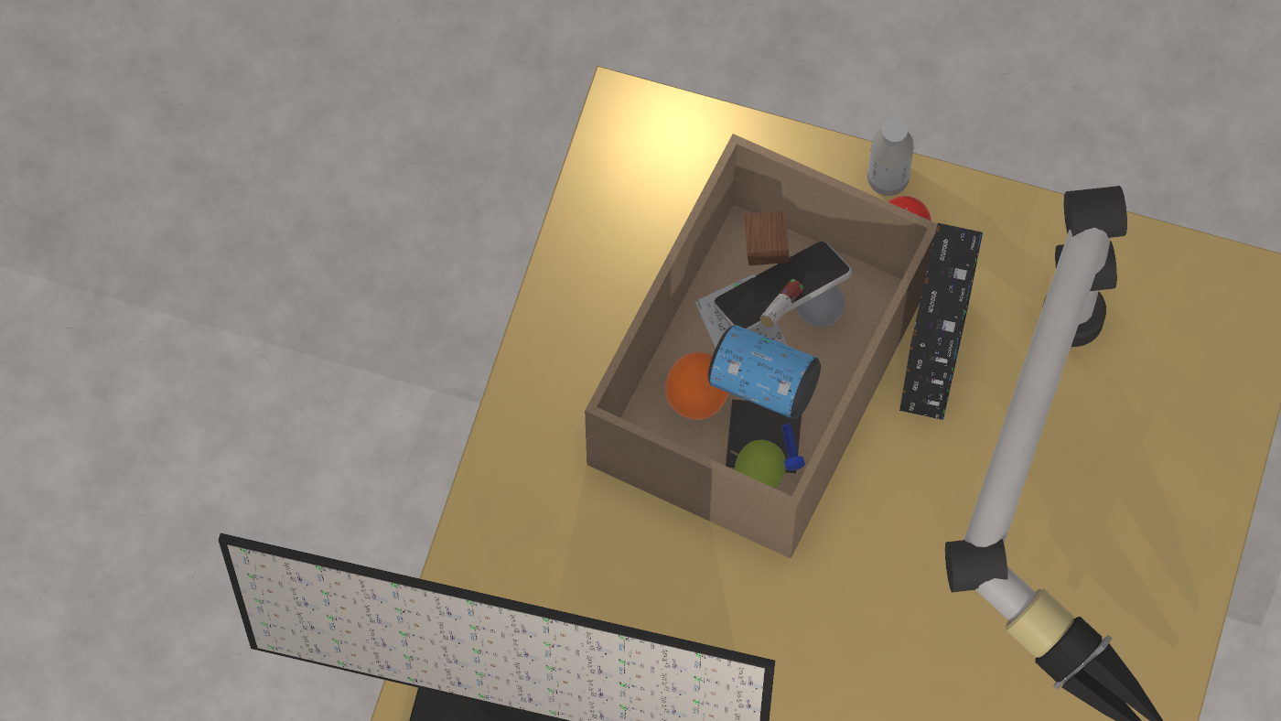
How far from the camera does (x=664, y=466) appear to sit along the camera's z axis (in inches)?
172.09

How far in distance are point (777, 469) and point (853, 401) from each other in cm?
13.0

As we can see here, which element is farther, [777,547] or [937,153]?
[937,153]

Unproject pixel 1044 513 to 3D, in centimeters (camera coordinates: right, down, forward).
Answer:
(46.3, 17.6, 446.8)

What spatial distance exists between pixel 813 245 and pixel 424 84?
3.915 feet

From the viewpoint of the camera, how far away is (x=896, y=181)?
15.038 ft

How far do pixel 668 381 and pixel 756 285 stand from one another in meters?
0.150

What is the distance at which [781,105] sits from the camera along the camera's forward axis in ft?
18.167

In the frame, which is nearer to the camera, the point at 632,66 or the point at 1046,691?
the point at 1046,691

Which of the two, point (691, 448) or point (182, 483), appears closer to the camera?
point (691, 448)

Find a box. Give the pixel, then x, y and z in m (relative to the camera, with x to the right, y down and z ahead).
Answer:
(940, 320), at (0.333, -0.044, 4.336)

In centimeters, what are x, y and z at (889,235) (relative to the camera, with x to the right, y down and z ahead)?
(28.7, -14.4, 448.3)

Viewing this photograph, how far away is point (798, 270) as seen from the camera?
14.693ft

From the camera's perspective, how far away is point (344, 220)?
17.946 ft

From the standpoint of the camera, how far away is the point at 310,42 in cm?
557.6

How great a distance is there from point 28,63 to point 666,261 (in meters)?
1.503

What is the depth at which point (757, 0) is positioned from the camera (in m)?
5.601

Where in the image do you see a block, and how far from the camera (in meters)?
(767, 238), 4.453 meters

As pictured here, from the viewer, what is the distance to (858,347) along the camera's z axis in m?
4.543
